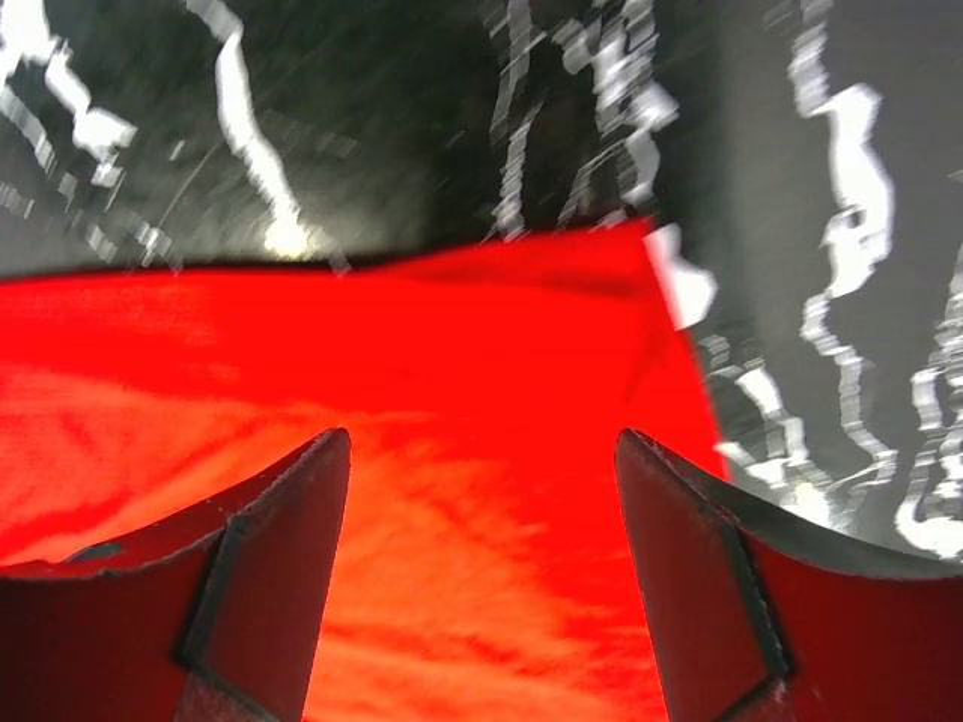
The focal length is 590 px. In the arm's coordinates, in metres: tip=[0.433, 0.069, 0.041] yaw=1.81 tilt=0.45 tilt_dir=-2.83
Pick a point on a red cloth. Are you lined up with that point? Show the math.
Red cloth: pixel (483, 372)
Going straight down, the gripper lands at: (485, 389)
Error right in the picture ~ -0.001 m
Error up in the picture ~ 0.006 m
Picture right, in the arm's axes = (cos(yaw), sin(yaw)) = (cos(1.81), sin(1.81)) = (-0.237, 0.972)
Picture up, in the arm's axes = (-sin(yaw), cos(yaw)) = (-0.972, -0.237)
Move = error right * picture right + error up * picture up = -0.001 * (-0.237, 0.972) + 0.006 * (-0.972, -0.237) = (-0.006, -0.002) m
New position = tip + move = (0.433, 0.069) + (-0.006, -0.002) = (0.427, 0.067) m
Length of the move = sqrt((-0.006)**2 + (-0.002)**2) = 0.006 m
Lined up (within 0.02 m)? 0.006 < 0.02, so yes
